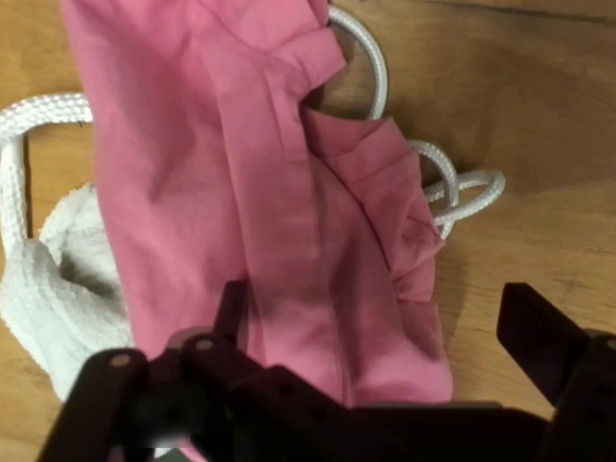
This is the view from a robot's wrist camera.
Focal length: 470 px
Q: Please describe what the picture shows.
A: A pink fabric item with white cord lies on a wooden surface beside a white fabric item, with dark gripper fingers in the foreground.
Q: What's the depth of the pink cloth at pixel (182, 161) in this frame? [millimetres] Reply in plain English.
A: Somewhere near 180 millimetres.
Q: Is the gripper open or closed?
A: It is open.
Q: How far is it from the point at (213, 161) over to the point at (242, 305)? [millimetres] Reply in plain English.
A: Close to 69 millimetres.
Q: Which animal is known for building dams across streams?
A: The beaver is known for building dams across streams.
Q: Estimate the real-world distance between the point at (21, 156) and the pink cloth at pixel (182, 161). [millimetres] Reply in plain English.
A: approx 132 millimetres
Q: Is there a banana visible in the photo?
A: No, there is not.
